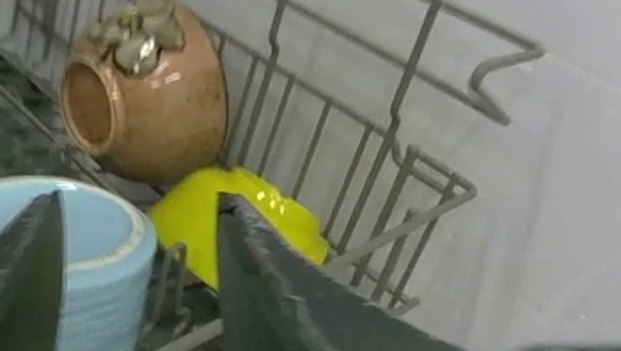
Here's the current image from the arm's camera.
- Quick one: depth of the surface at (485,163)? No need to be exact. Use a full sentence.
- Measured from the camera, the surface at (485,163) is 44 cm away.
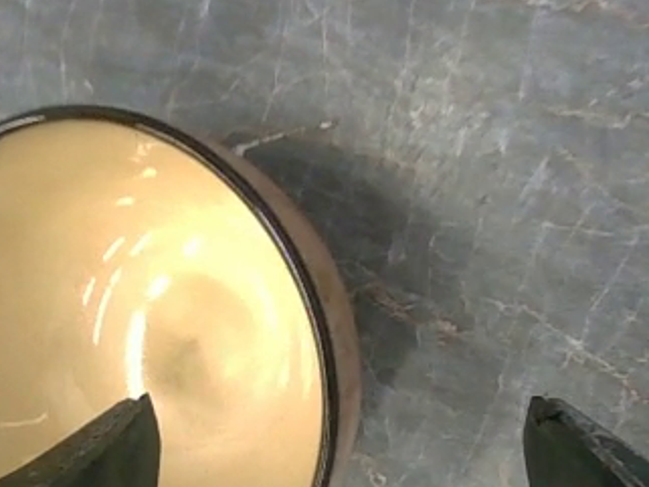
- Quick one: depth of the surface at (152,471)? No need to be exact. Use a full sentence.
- Measured from the camera, the surface at (152,471) is 14 cm away.
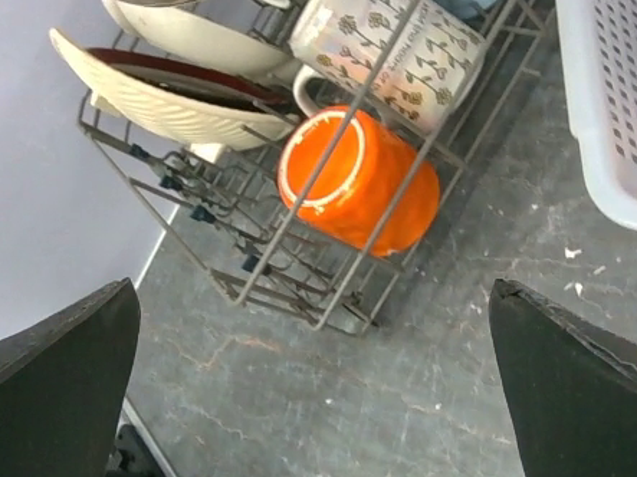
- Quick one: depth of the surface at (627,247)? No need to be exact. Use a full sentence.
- Measured from the camera, the surface at (627,247) is 39 cm away.
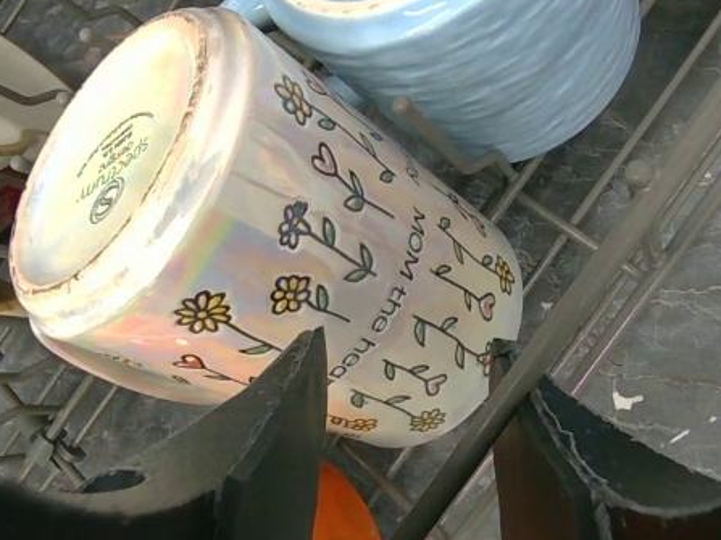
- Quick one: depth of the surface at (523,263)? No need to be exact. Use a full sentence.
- Measured from the camera, the surface at (523,263) is 28 cm away.
